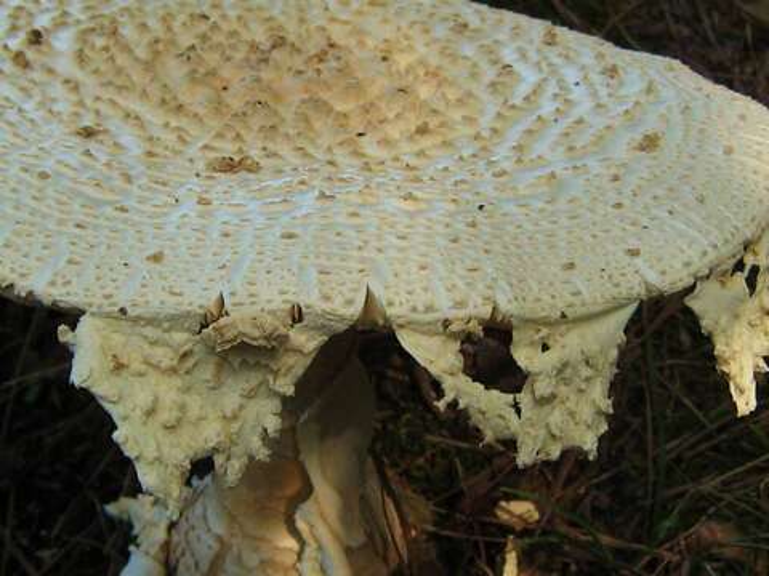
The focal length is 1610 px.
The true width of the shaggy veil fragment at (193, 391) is 36mm.
